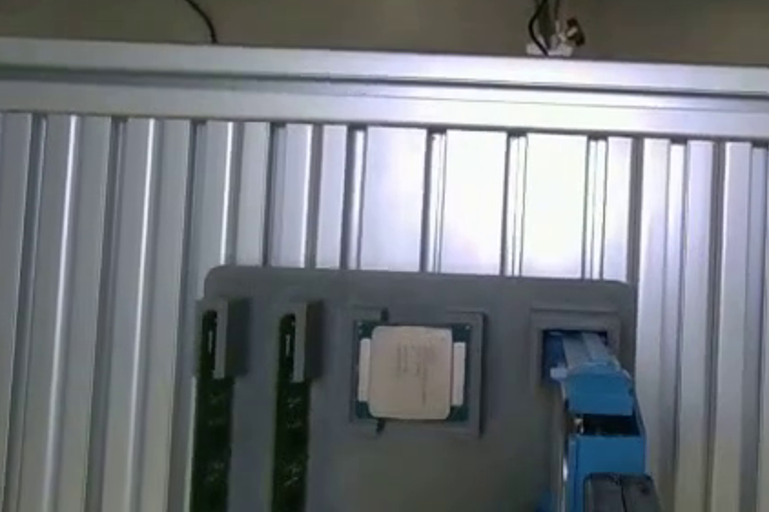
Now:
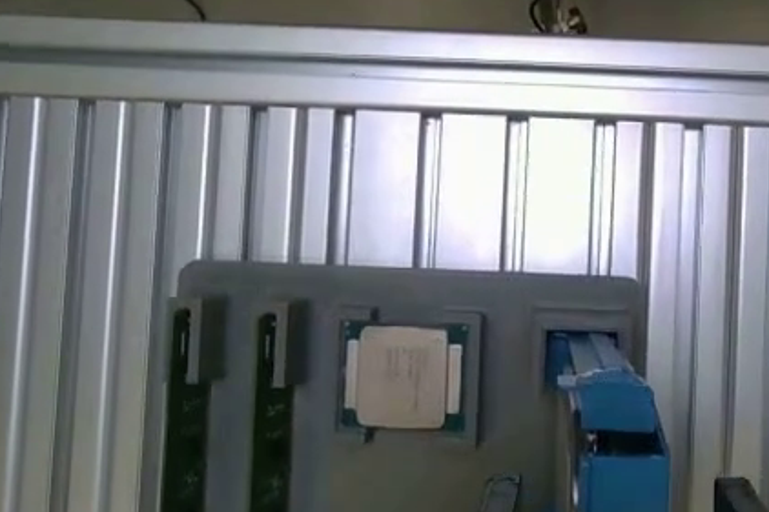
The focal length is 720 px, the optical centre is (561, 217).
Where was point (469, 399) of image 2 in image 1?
[472, 393]
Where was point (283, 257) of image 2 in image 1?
[300, 263]
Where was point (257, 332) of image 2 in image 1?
[279, 331]
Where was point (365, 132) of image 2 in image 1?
[375, 146]
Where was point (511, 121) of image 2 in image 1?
[510, 136]
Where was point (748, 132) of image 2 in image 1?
[729, 146]
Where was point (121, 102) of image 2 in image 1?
[149, 120]
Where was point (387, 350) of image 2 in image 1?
[396, 348]
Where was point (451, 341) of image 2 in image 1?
[455, 339]
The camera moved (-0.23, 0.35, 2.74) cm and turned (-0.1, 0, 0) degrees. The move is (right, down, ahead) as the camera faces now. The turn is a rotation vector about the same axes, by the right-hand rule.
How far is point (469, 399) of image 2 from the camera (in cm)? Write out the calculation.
Match in image 1: (472, 393)
Lens distortion: small
Without the rotation = (472, 393) rotated by (0.1, 0, 0) degrees = (472, 392)
Parallax in y = 392 - 399 = -7 px, too small to triangulate
Estimated depth ~ 30.1 cm
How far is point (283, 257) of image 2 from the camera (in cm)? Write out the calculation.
Match in image 1: (300, 263)
Lens distortion: small
Without the rotation = (300, 263) rotated by (0.1, 0, 0) degrees = (300, 262)
Parallax in x = 300 - 283 = 17 px
Pixels from centre = 300 - 561 = -261 px
Depth = (focal length * move right - pixels from centre * move ahead) / parallax = (720 * (-0.23) - (-261) * 2.74) / 17 = (-165.6 - (-715.14)) / 17 = 549.54 / 17 = 32.3 cm
